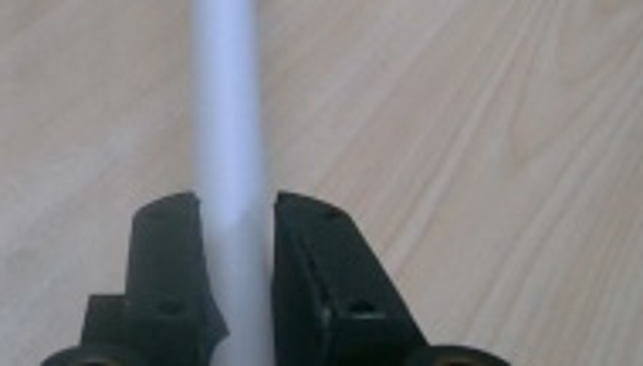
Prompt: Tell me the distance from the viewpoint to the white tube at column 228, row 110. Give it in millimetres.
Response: 112 millimetres, roughly.

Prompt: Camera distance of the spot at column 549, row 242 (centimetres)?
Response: Roughly 19.5 centimetres.

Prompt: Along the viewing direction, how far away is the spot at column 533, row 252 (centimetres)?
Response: The camera is 19.1 centimetres from the spot at column 533, row 252.

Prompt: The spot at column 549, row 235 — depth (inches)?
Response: Its depth is about 7.7 inches.

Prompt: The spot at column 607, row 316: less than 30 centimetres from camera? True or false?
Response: True.

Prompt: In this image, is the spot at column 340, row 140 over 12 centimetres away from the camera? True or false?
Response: True.

